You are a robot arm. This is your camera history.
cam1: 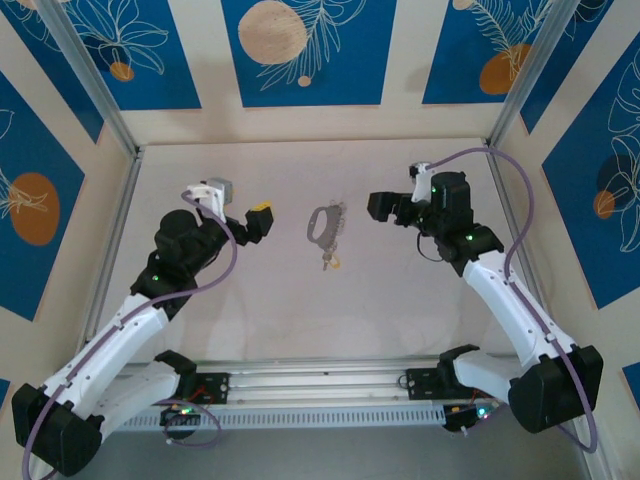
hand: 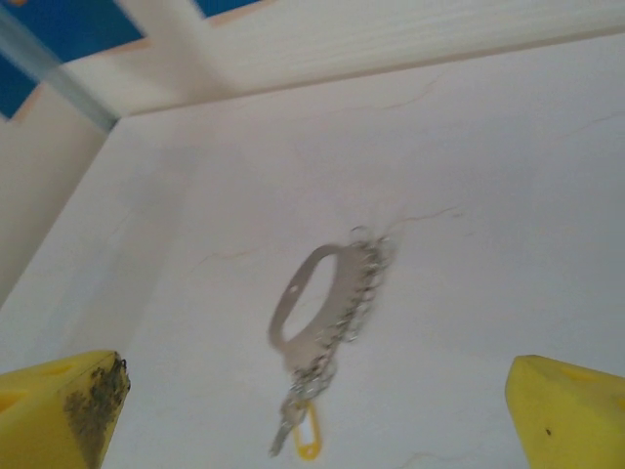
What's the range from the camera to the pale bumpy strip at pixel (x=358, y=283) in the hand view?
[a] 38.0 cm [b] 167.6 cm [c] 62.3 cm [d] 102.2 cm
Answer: a
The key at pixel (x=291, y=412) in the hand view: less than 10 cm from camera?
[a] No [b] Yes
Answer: a
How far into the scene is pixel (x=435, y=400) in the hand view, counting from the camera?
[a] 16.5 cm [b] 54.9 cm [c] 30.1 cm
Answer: c
